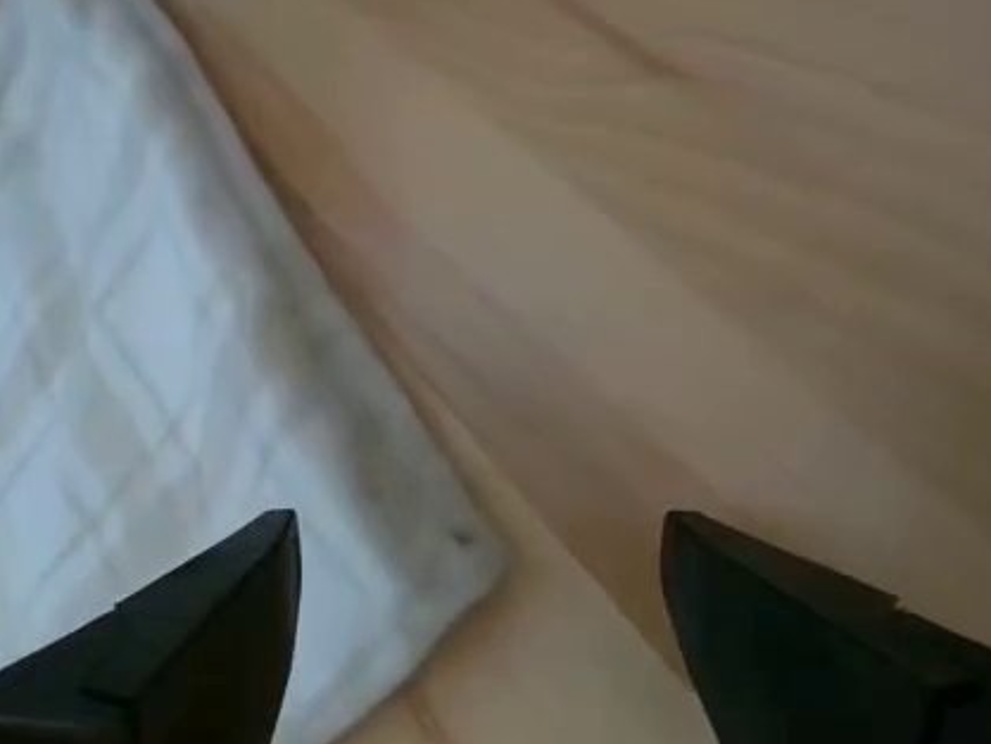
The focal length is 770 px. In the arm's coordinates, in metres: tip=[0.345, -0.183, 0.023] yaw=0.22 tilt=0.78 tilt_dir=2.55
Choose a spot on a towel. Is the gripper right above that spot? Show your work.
Towel: at (117, 386)
Where the gripper would land: (581, 558)
Offset right in the picture: about -0.132 m
Offset up in the picture: about 0.048 m
Picture right, in the arm's axes = (cos(yaw), sin(yaw)) = (cos(0.22), sin(0.22)) = (0.976, 0.218)
Picture up, in the arm's axes = (-sin(yaw), cos(yaw)) = (-0.218, 0.976)
Move = offset right * picture right + offset up * picture up = -0.132 * (0.976, 0.218) + 0.048 * (-0.218, 0.976) = (-0.139, 0.018) m
New position = tip + move = (0.345, -0.183) + (-0.139, 0.018) = (0.206, -0.165) m
Length of the move = sqrt((-0.139)^2 + 0.018^2) = 0.140 m
Lined up (within 0.02 m)? 0.140 >= 0.02, so no
